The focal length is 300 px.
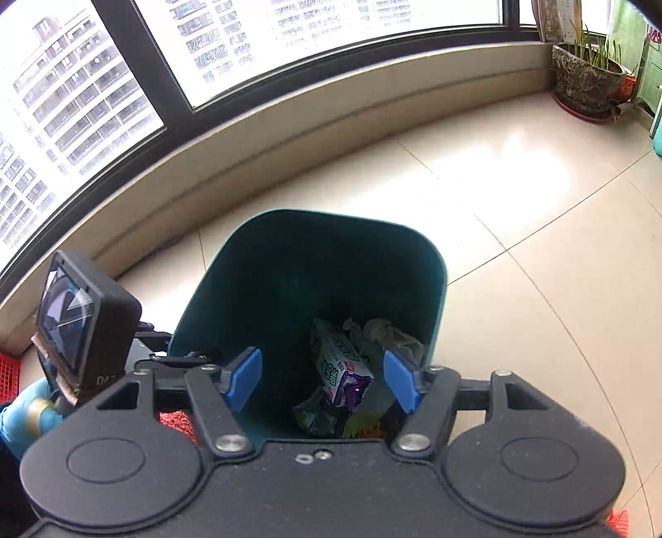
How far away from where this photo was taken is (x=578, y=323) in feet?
1.34

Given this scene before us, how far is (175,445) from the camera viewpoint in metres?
0.05

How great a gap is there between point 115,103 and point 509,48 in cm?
113.8

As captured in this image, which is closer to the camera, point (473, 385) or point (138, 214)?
point (473, 385)

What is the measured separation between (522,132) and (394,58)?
1.407ft

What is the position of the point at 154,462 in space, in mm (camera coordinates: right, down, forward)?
(-33, 36, 45)

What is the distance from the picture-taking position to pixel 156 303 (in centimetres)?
63.4

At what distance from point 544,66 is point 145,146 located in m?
1.34

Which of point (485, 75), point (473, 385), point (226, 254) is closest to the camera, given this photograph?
point (473, 385)

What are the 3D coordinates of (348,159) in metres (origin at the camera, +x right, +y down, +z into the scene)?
(0.061, -0.301, 0.742)

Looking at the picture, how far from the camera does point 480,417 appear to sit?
366mm

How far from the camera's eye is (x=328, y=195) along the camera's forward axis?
684 mm

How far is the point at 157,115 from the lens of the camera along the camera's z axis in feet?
1.90

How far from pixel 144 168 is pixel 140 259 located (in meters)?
0.26

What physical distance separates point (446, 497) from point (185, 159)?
72.9cm

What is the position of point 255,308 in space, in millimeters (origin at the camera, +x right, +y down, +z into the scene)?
(-85, 38, 371)

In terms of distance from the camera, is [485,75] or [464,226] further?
[485,75]

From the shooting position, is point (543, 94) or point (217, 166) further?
point (543, 94)

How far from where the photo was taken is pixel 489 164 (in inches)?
25.24

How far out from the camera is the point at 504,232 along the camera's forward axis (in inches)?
21.15

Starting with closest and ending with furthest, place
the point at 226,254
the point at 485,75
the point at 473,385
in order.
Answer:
1. the point at 473,385
2. the point at 226,254
3. the point at 485,75

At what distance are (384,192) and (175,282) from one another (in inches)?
20.34

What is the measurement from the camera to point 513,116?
2.404 feet
